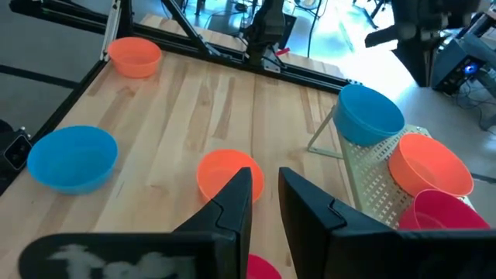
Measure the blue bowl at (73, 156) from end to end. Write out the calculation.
True span ≈ 12.2 cm
Endpoints: (36, 143), (111, 172)
Apparent span = sqrt((111 - 36)^2 + (172 - 143)^2) = 80 px
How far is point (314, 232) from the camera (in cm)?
6.8
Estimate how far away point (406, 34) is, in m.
0.326
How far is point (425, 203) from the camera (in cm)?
35.1
